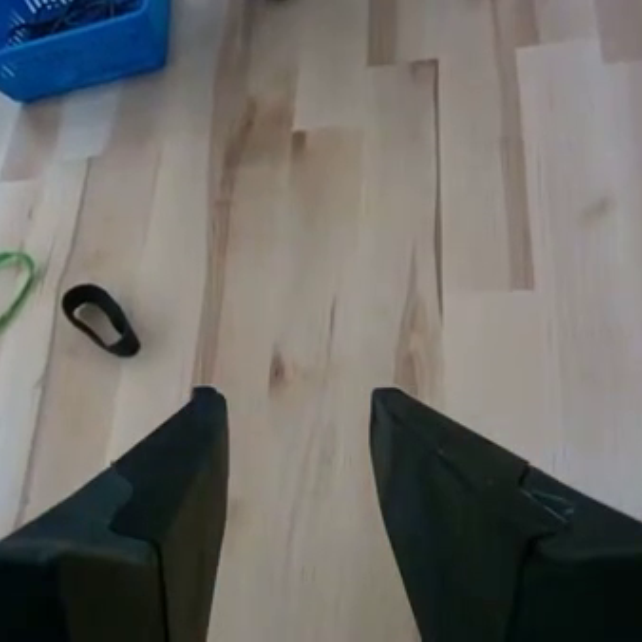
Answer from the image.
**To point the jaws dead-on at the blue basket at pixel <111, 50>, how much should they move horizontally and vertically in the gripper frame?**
left: 10.2 cm; up: 7.6 cm

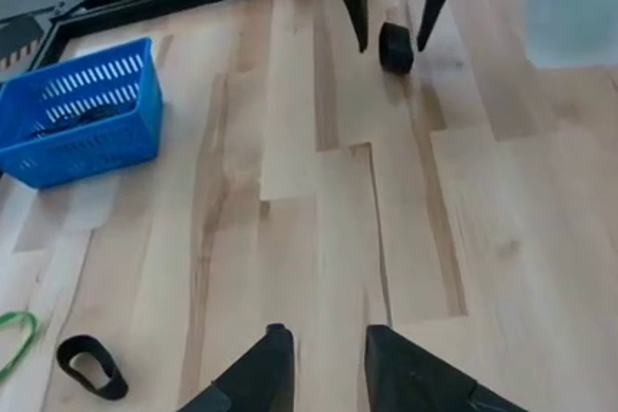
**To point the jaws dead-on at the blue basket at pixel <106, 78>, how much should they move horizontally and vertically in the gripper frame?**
left: 18.6 cm; up: 7.1 cm

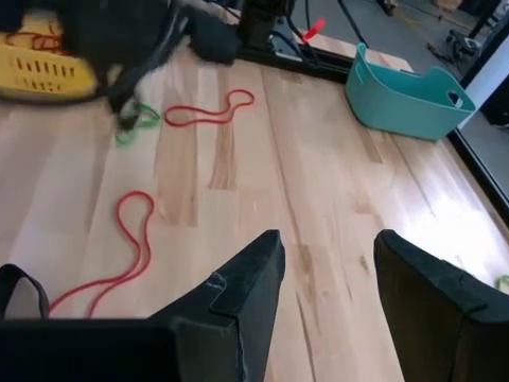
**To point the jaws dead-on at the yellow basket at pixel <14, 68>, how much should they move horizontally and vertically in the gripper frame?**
left: 28.6 cm; up: 4.8 cm

